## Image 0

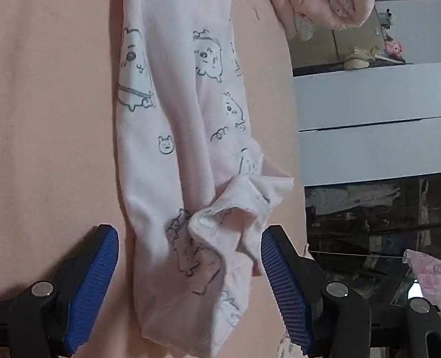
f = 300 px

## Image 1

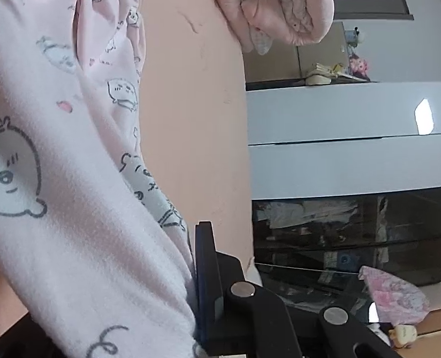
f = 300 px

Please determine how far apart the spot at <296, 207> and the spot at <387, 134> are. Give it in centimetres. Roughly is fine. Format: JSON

{"value_cm": 82}

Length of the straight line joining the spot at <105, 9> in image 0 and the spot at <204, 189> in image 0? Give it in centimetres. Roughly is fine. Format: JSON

{"value_cm": 13}

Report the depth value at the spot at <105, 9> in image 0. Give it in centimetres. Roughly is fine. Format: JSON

{"value_cm": 15}

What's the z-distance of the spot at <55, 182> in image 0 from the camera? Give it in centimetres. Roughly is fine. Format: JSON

{"value_cm": 12}

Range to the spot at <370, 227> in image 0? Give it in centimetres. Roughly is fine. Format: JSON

{"value_cm": 196}

